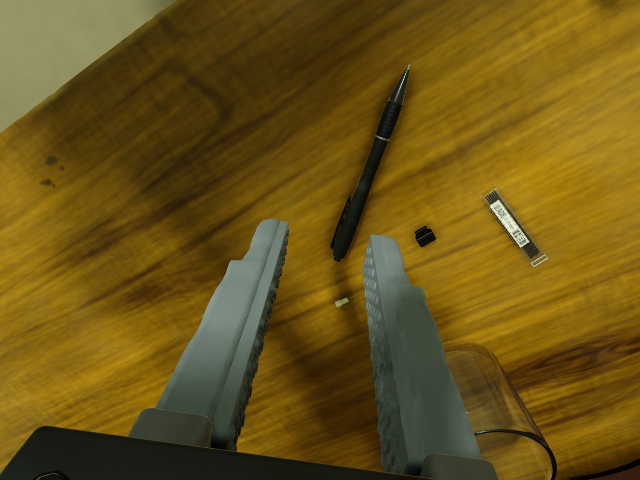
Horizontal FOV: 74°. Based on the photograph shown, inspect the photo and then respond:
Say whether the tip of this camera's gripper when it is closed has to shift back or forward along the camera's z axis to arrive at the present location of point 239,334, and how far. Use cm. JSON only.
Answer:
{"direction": "back", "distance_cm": 7.0}

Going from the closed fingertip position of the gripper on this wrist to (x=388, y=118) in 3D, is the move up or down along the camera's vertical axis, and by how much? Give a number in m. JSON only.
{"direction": "up", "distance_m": 0.077}

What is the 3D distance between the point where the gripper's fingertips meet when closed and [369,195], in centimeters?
13.1

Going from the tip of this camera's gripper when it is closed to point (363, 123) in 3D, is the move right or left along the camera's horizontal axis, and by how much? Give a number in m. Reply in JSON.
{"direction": "right", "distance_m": 0.025}

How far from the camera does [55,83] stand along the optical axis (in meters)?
1.004

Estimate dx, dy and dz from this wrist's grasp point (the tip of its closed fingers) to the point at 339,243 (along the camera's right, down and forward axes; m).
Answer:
(0.011, 0.000, 0.127)

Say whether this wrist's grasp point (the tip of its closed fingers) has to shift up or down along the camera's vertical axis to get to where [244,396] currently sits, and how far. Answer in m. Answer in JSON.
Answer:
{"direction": "down", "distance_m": 0.029}

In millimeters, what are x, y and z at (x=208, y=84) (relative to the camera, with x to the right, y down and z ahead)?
(-70, -97, 265)

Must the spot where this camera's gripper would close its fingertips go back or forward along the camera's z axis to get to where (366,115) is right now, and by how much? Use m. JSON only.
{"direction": "forward", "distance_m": 0.101}

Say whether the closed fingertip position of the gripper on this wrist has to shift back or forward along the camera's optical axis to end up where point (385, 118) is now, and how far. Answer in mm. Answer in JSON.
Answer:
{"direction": "forward", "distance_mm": 92}

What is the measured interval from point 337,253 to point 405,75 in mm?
123

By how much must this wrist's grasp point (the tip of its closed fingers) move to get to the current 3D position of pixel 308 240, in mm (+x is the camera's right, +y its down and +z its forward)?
(-11, -2, 139)

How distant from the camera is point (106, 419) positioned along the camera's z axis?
39.2 centimetres

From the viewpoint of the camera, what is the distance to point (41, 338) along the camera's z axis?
1.166 ft

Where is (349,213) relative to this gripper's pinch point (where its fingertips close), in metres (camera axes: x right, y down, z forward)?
(0.017, -0.020, 0.118)

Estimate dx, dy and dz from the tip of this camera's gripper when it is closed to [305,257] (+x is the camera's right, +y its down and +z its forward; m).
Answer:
(-0.013, 0.010, 0.144)

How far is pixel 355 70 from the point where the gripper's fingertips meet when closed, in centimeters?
14.0

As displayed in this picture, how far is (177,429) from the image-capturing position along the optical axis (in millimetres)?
69
